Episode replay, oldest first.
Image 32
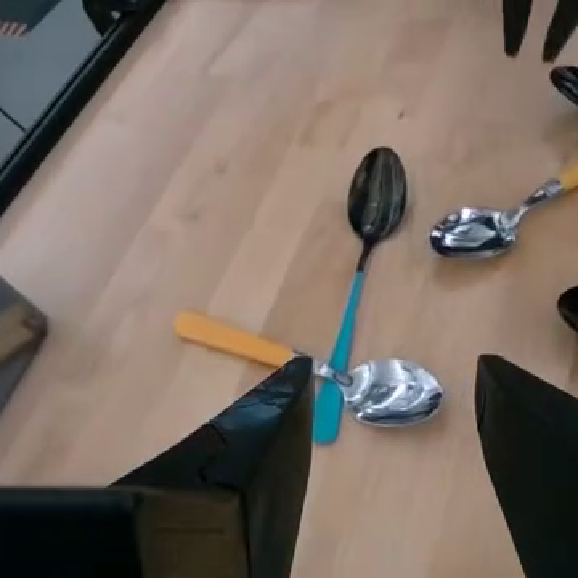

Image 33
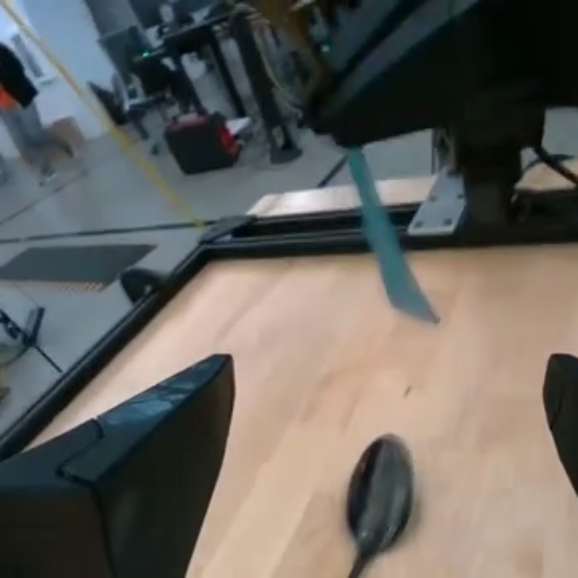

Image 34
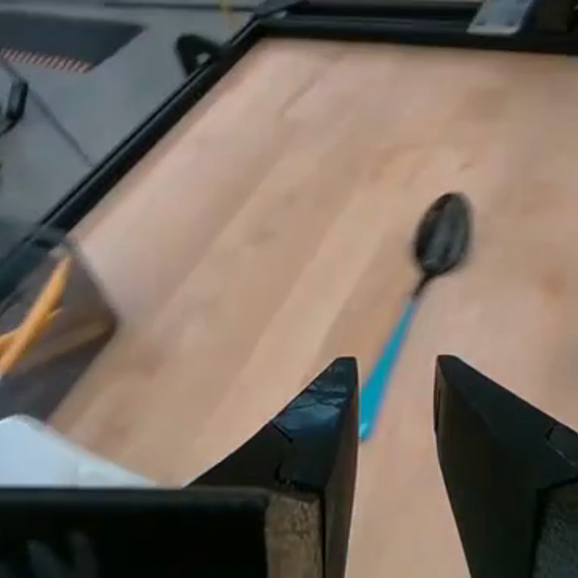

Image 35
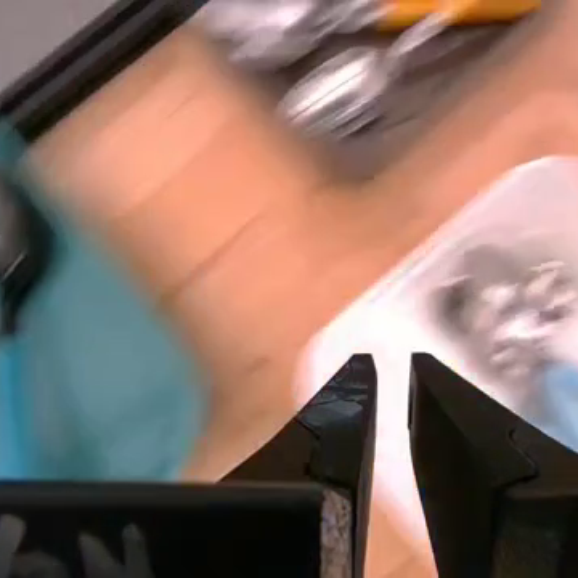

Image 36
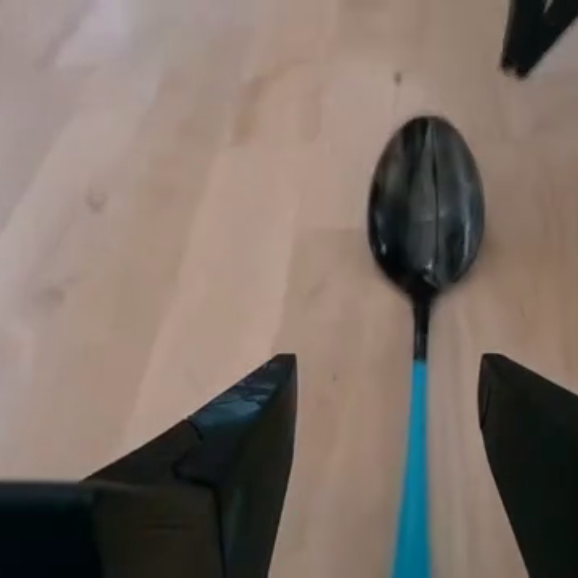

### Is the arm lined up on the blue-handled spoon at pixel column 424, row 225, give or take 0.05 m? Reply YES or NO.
YES

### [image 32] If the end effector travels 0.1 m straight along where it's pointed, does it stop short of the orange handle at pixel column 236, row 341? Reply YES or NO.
YES

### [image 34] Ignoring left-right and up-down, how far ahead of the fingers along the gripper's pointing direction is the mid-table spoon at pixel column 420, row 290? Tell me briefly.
Looks like 0.268 m.

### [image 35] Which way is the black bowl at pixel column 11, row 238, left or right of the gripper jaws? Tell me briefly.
Left!

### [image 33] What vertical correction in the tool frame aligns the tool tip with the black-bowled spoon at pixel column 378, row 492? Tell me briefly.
Estimate: 0.150 m down.

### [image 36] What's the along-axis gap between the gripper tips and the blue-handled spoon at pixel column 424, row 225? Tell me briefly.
0.080 m.

